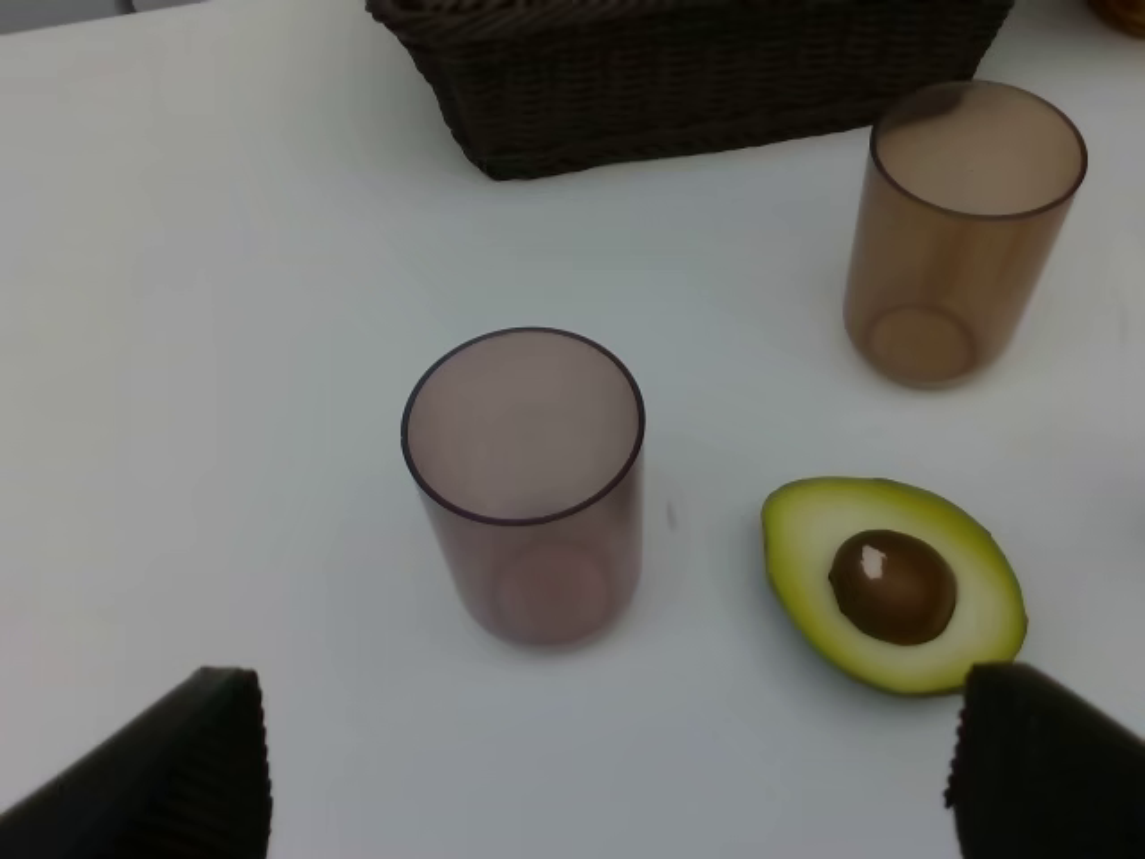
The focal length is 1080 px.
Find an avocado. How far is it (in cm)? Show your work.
Pixel: (895, 580)
Opposite edges: (773, 586), (1018, 586)
Apparent size = 1018 − 773 = 245 px
True size ≈ 7.6 cm
Distance from the camera = focal length × true size / apparent size = 1080 × 7.6 / 245 = 33.5 cm
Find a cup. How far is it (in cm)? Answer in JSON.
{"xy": [523, 485], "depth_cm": 39.7}
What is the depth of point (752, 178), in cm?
51.4
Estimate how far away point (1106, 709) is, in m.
0.358
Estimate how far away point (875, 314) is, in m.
0.415
